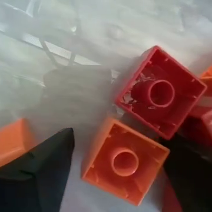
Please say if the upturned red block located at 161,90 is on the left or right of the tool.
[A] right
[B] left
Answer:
A
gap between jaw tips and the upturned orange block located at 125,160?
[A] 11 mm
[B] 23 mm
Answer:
B
